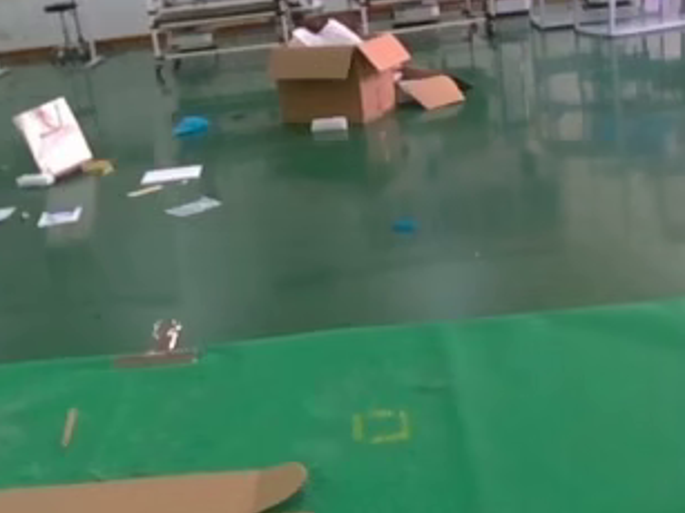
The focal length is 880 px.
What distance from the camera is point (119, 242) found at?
353.2 centimetres

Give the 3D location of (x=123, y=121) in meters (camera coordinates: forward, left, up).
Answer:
(5.151, 1.294, 0.805)

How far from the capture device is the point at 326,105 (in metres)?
4.421

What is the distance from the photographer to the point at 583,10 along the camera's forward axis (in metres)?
6.686

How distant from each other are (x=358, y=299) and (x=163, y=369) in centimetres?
213.6

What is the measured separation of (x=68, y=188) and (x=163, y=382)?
3722 millimetres

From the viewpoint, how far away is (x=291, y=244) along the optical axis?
335.5 centimetres

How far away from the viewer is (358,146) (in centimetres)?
448.5

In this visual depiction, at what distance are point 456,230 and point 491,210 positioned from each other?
228 mm

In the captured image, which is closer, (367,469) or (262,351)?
(367,469)

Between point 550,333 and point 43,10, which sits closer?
point 550,333

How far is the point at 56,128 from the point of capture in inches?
162.82

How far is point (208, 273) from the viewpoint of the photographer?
3174 mm

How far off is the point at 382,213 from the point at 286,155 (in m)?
1.056

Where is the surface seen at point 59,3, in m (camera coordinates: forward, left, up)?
(6.272, 2.071, 1.854)

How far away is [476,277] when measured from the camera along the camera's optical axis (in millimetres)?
2950

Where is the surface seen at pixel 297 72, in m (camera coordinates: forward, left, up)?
(4.416, 0.227, 0.944)

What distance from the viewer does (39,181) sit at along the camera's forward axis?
4.297 meters

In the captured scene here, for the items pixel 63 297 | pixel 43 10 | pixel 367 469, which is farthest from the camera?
pixel 43 10

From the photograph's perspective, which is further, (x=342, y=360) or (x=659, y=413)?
(x=342, y=360)

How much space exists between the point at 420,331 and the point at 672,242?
8.299ft

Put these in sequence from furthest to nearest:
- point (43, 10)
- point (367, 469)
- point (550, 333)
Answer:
point (43, 10) → point (550, 333) → point (367, 469)

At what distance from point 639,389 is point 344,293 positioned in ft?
7.577
